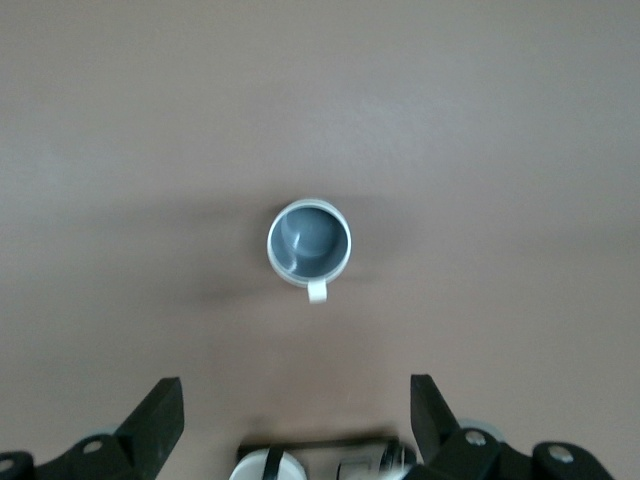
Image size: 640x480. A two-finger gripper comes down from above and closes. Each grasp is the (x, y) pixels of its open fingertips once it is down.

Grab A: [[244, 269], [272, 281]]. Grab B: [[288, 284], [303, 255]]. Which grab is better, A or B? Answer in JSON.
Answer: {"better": "B", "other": "misses"}

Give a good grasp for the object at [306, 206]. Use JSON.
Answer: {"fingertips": [[265, 250], [336, 278]]}

